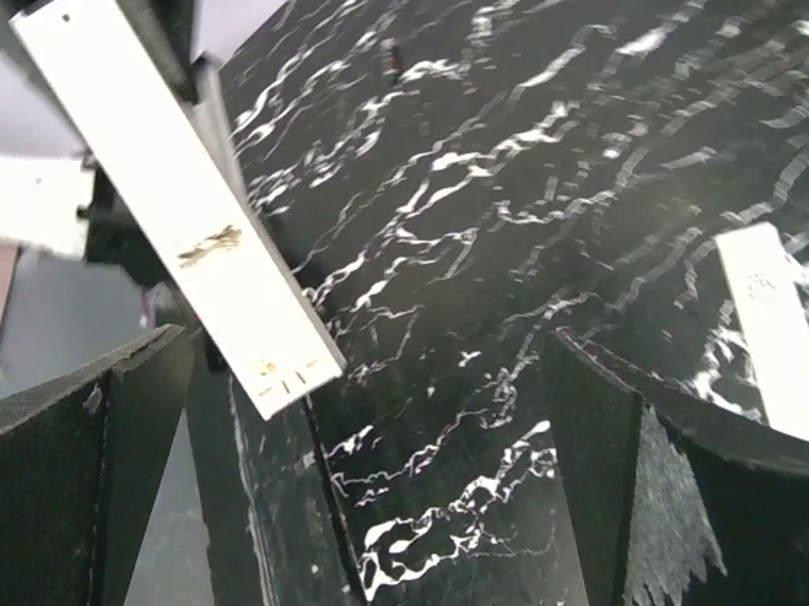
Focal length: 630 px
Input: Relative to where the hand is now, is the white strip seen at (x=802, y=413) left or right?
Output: right
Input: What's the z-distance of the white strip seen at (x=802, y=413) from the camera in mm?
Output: around 301 mm
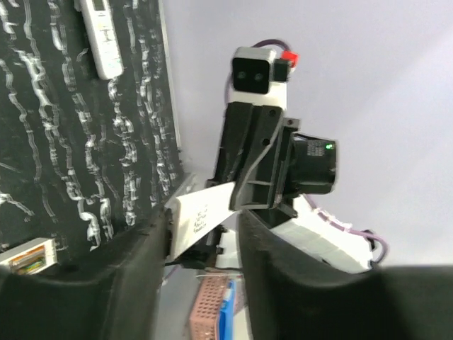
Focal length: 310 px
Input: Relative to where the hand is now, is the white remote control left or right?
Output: left
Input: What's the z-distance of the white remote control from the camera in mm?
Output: around 425 mm
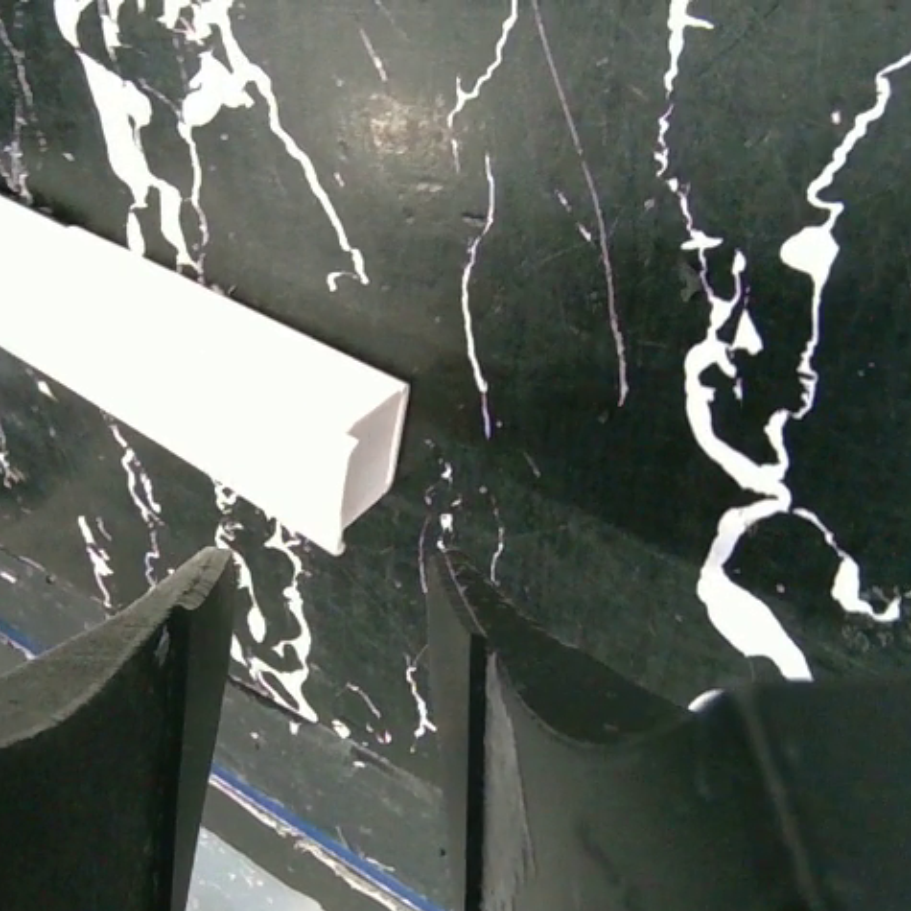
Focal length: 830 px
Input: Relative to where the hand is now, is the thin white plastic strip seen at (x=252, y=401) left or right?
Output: left
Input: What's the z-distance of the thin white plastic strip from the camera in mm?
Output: around 167 mm
